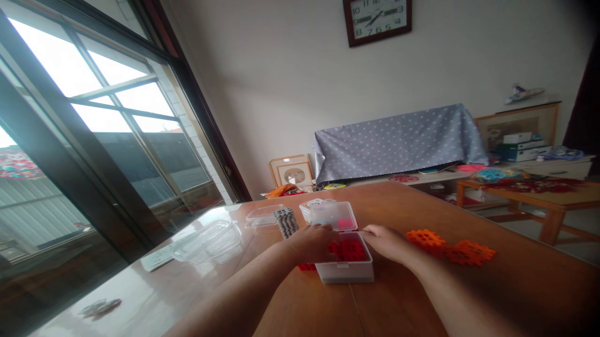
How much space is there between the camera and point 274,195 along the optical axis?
5.325ft

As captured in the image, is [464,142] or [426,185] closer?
[464,142]

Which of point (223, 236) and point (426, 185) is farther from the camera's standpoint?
point (426, 185)

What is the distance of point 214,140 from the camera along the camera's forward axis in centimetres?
149.0

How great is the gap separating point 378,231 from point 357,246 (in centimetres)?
7.8

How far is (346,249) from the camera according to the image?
36.8cm

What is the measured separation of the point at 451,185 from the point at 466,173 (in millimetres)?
416

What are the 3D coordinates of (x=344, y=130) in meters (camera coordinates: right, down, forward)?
(0.393, -0.522, 1.377)

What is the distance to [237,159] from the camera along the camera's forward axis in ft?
6.030

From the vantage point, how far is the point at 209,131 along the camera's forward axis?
1.460 m

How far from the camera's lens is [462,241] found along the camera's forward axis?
1.244 ft

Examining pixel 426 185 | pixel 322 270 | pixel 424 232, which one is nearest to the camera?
pixel 322 270

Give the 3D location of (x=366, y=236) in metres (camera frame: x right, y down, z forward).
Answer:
(0.154, 0.201, 0.355)

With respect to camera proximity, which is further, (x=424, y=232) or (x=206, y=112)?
(x=206, y=112)

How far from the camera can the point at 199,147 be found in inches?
61.71

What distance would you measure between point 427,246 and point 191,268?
2.161 feet

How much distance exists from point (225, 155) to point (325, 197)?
1298 mm

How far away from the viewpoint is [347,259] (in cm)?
34.7

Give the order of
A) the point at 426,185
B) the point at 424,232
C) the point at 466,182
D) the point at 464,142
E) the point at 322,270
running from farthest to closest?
1. the point at 426,185
2. the point at 464,142
3. the point at 466,182
4. the point at 424,232
5. the point at 322,270

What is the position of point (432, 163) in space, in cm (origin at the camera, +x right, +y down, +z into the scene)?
(128.5, -12.8, 147.3)

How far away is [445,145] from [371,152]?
66.2 centimetres

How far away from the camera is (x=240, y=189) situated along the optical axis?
5.459 ft

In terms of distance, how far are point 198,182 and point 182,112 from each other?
322.4 centimetres
